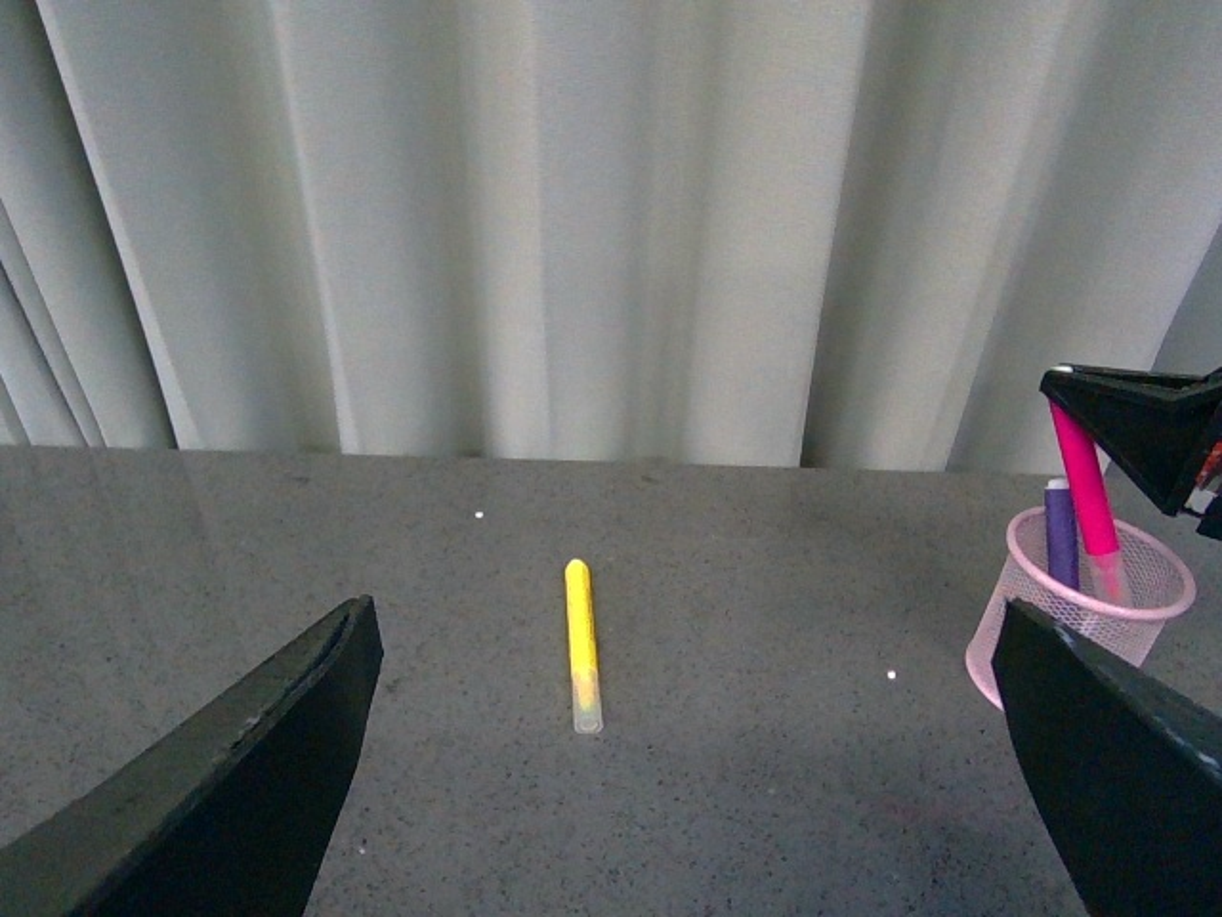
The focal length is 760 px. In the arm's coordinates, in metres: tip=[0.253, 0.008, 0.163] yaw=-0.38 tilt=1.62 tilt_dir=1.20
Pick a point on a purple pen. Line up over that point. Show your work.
Purple pen: pixel (1064, 537)
Going straight down, the gripper lands: below the image
Error right in the image ≈ 0.242 m
Error up in the image ≈ 0.268 m
Image right, in the arm's axes = (cos(yaw), sin(yaw)) = (cos(-0.38), sin(-0.38)) = (0.929, -0.371)
Image up, in the arm's axes = (-sin(yaw), cos(yaw)) = (0.371, 0.929)
Move = error right × image right + error up × image up = 0.242 × (0.929, -0.371) + 0.268 × (0.371, 0.929) = (0.324, 0.159) m
Goal = tip + move = (0.253, 0.008) + (0.324, 0.159) = (0.577, 0.167) m
Length of the move = √(0.324² + 0.159²) = 0.361 m
Lined up already (within 0.02 m)? 0.361 ≥ 0.02, so no
